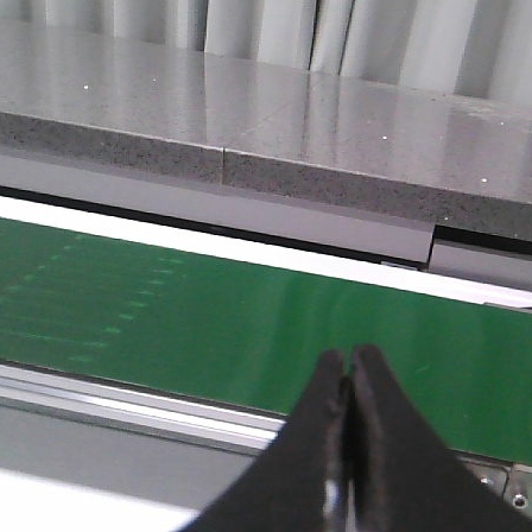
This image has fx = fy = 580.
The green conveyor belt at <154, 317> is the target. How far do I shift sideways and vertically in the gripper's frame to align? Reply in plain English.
To center the green conveyor belt at <154, 317> on the tool axis, the gripper moves 117 mm left and 97 mm down.

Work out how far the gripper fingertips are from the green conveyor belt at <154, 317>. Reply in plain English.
The gap between the jaw tips and the green conveyor belt at <154, 317> is about 258 mm.

